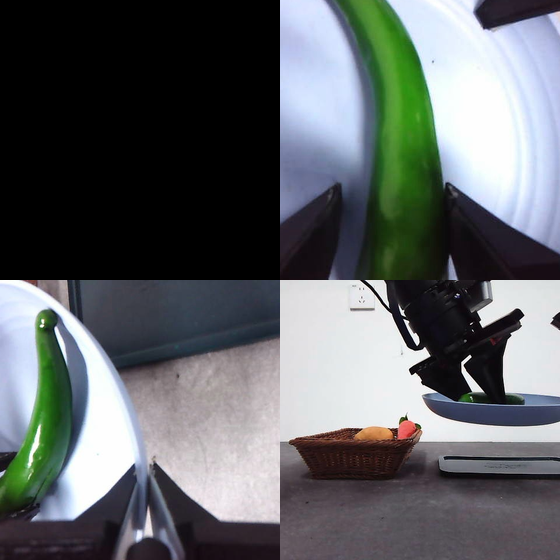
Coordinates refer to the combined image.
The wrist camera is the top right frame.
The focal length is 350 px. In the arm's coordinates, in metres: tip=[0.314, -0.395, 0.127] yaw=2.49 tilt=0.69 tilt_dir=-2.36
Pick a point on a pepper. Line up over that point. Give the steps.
Pepper: at (403, 139)
Spot straight below the gripper: (392, 195)
Gap right in the picture ≈ 0.002 m
Gap up in the picture ≈ 0.018 m
Picture right, in the arm's axes = (cos(yaw), sin(yaw)) = (cos(2.49), sin(2.49)) = (-0.795, 0.606)
Picture up, in the arm's axes = (-sin(yaw), cos(yaw)) = (-0.606, -0.795)
Move = gap right * picture right + gap up * picture up = 0.002 * (-0.795, 0.606) + 0.018 * (-0.606, -0.795) = (-0.012, -0.013) m
Target = tip + move = (0.314, -0.395) + (-0.012, -0.013) = (0.302, -0.408) m
Length of the move = sqrt((-0.012)^2 + (-0.013)^2) = 0.018 m
Already lined up (within 0.02 m)? 0.018 < 0.02, so yes
